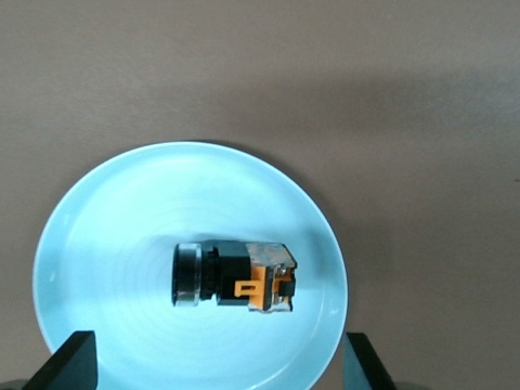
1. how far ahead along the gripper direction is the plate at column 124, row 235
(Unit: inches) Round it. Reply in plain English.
4in forward.
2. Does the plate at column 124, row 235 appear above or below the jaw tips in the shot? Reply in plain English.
The plate at column 124, row 235 appears above the jaw tips in the shot.
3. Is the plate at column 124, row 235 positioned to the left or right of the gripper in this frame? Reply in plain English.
Hmm, left.
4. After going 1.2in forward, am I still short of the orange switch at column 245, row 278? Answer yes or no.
yes
